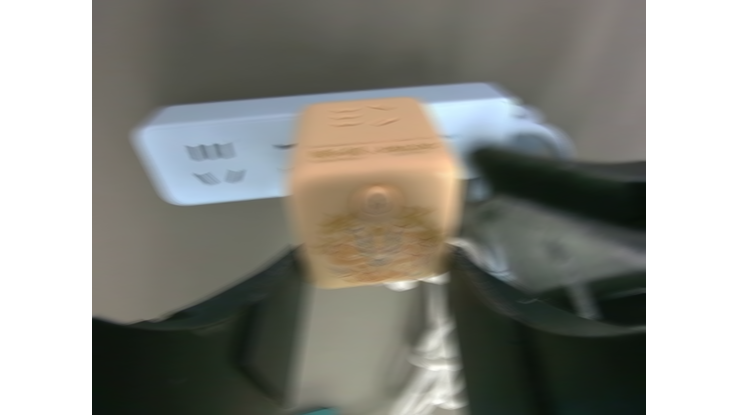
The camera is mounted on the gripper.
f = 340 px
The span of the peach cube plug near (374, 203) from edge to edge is 57 millimeters.
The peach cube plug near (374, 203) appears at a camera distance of 111 millimeters.
